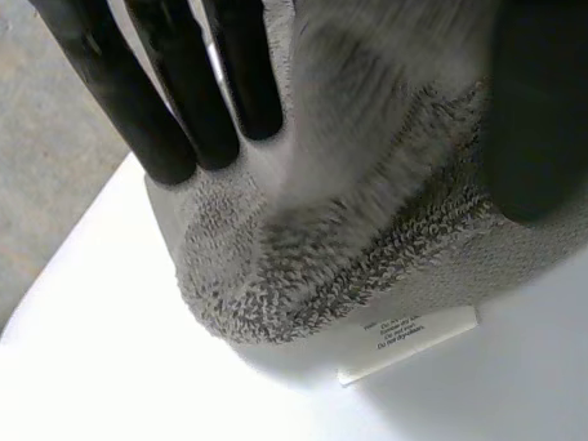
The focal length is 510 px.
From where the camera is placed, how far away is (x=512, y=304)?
126 millimetres

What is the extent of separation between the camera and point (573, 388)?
10.6 centimetres

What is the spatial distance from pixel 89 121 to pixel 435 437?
51.9 cm

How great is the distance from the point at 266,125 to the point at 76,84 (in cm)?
45.2

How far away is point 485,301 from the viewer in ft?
0.434

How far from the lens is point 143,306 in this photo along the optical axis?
29.5 centimetres

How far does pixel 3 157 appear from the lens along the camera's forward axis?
518 mm

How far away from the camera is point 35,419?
31.9cm

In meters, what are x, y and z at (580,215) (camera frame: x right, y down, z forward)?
(0.071, -0.001, 0.122)

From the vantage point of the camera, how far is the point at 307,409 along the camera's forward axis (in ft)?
0.518

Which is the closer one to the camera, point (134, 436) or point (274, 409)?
point (274, 409)

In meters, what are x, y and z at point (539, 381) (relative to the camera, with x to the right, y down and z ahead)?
(0.055, 0.036, 0.112)

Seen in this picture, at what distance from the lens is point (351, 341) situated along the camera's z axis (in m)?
0.159

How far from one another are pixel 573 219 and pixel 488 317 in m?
0.032

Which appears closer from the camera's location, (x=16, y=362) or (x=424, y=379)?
(x=424, y=379)

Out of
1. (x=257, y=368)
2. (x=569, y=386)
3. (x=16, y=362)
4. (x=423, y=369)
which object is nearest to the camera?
(x=569, y=386)

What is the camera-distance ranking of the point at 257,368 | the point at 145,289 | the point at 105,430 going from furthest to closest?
1. the point at 145,289
2. the point at 105,430
3. the point at 257,368

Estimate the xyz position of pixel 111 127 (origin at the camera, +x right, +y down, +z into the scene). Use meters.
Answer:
(-0.200, -0.103, 0.559)

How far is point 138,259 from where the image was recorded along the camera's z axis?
1.139 feet

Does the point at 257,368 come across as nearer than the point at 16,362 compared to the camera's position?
Yes

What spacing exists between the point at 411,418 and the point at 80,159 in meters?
0.512

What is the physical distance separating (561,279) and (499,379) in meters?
0.029
